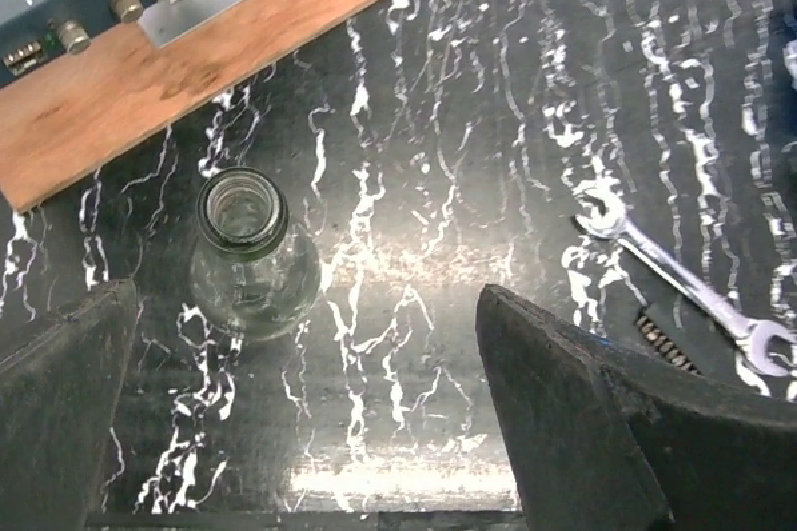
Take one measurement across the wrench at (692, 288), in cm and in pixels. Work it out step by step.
Real size: about 18.6 cm
Edges: (591, 210), (766, 345)
Apparent size = sqrt((766 - 591)^2 + (345 - 210)^2) = 221 px
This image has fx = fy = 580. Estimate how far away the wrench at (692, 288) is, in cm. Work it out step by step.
Depth = focal length * real size / apparent size = 580 * 18.6 / 221 = 48.8 cm
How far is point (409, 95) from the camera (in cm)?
52.3
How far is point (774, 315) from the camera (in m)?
0.50
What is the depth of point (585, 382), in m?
0.09
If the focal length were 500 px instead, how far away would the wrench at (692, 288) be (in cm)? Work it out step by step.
Depth = focal length * real size / apparent size = 500 * 18.6 / 221 = 42.1 cm
